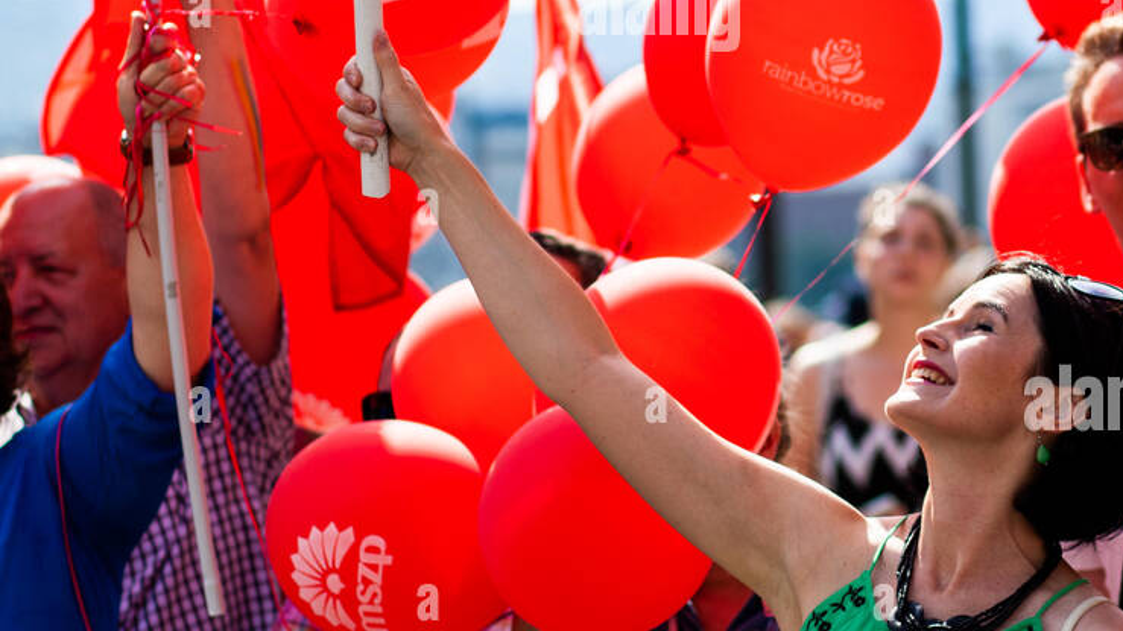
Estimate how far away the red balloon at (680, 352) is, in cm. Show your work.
Opposite edges: (595, 282), (770, 432)
Actual span ≈ 34.9 cm
Span in the image = √((770 - 595)² + (432 - 282)²) = 230 px
Focal length ≈ 2030 px
Depth = focal length × actual span / span in the image = 2030 × 34.9 / 230 = 308.0 cm
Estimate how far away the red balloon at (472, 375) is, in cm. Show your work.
Opposite edges: (405, 326), (523, 425)
Actual span ≈ 25.4 cm
Span in the image = √((523 - 405)² + (425 - 326)²) = 154 px
Depth = focal length × actual span / span in the image = 2030 × 25.4 / 154 = 334.8 cm
